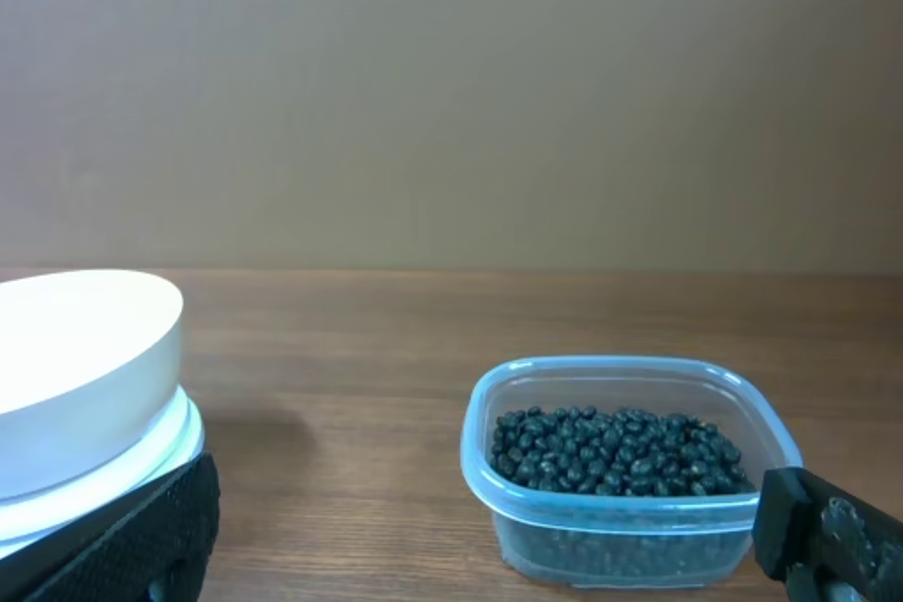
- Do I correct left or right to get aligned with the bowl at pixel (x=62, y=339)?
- Left
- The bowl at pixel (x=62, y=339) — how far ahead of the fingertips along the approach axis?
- 10.2 in
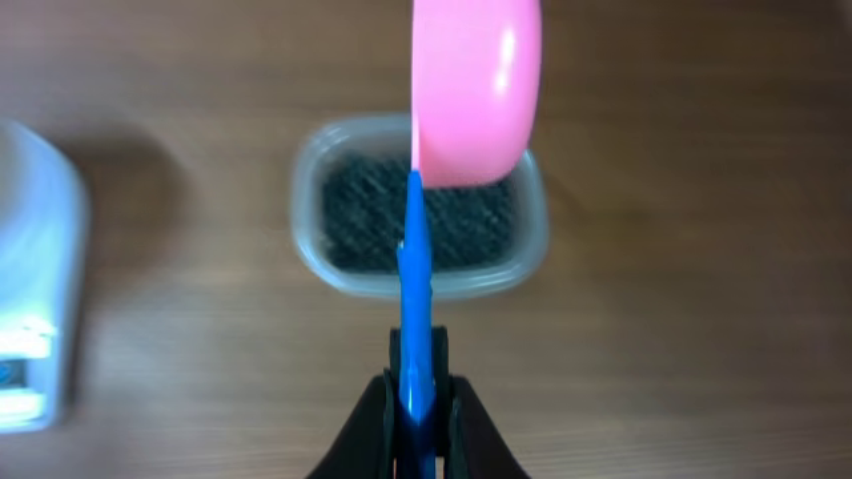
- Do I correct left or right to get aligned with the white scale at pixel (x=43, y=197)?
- Left
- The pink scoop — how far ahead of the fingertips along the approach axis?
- 2.0 in
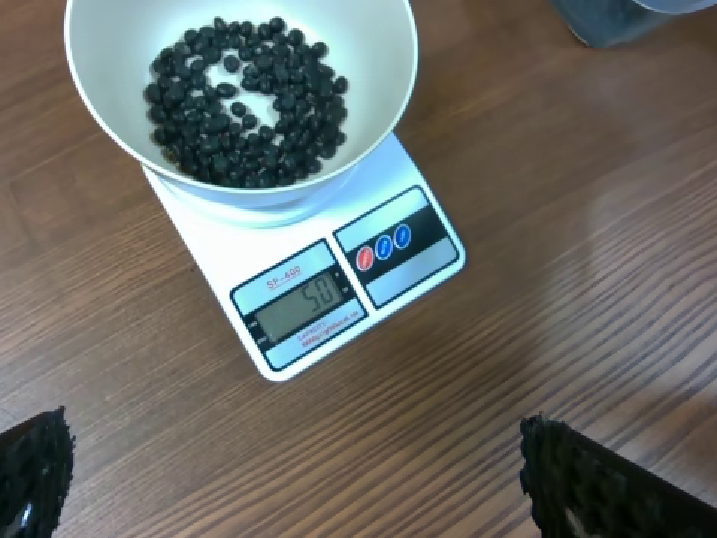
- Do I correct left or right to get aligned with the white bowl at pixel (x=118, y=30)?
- Left
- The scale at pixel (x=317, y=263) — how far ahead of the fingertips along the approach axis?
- 7.7 in
